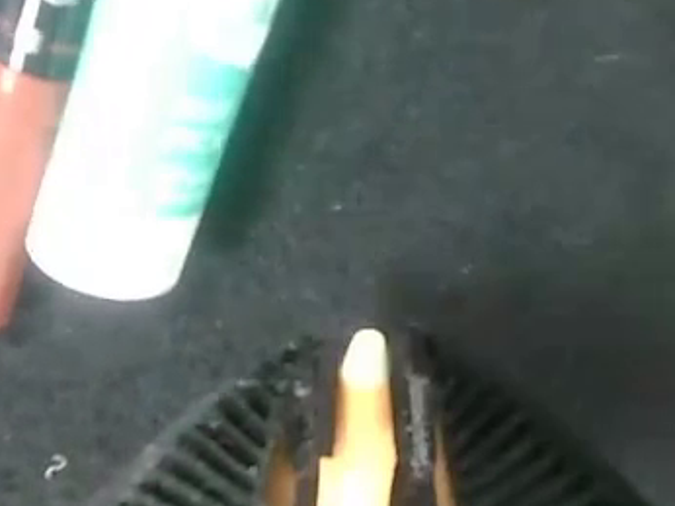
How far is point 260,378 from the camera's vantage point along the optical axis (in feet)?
0.39

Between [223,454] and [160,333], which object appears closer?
[223,454]

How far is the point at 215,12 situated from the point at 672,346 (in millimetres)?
85

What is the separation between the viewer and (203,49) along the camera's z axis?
101 millimetres

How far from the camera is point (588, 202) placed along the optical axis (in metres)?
0.13

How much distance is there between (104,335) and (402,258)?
4.7 centimetres

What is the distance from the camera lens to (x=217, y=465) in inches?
4.09

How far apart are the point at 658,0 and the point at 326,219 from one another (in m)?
0.06

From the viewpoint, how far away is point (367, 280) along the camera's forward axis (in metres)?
0.13

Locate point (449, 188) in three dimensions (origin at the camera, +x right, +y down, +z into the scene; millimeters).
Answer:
(16, -9, 126)

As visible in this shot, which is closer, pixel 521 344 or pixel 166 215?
pixel 166 215

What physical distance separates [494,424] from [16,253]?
0.220 feet

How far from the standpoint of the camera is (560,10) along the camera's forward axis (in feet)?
0.38

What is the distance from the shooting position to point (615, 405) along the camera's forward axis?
0.14 meters

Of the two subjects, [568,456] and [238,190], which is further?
[238,190]

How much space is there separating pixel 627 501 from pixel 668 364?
0.05 metres

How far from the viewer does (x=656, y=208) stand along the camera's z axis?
0.12 m

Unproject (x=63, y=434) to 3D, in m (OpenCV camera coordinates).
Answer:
(-0.043, 0.029, 0.147)

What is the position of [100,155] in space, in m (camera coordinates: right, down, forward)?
(-0.028, -0.012, 0.108)

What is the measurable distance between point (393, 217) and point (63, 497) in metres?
0.07

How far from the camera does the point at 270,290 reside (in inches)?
5.30
